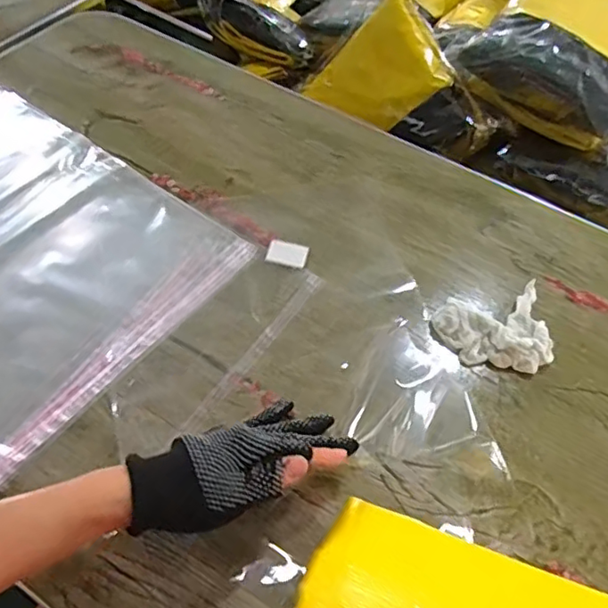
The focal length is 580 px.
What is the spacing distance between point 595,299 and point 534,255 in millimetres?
75

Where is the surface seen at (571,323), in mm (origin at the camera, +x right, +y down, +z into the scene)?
(259, 19, 560)

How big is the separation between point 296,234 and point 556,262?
277 millimetres

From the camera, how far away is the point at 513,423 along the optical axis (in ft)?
1.627

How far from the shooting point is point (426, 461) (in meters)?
0.473

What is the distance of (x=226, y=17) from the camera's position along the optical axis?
1.243 meters

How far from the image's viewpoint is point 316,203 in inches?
25.41

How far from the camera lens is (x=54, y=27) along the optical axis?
835 mm

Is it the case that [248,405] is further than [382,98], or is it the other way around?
[382,98]

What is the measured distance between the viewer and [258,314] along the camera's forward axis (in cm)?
54.9

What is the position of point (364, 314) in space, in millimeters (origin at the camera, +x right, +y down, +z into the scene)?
(57, 10, 552)

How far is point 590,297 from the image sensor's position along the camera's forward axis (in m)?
0.586

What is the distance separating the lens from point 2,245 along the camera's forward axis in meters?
0.589

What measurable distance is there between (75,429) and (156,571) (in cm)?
13.1

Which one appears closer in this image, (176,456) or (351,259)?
(176,456)

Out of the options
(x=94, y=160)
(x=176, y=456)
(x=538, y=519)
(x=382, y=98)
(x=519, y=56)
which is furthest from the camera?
(x=382, y=98)

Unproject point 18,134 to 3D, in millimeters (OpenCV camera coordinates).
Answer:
(-328, -195, 664)

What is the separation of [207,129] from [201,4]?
674 mm

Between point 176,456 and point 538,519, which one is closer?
point 176,456

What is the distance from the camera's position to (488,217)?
0.640m

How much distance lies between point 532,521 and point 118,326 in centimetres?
39.0

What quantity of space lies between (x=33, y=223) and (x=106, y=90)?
0.228 meters

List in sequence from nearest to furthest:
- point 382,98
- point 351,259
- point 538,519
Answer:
point 538,519 < point 351,259 < point 382,98
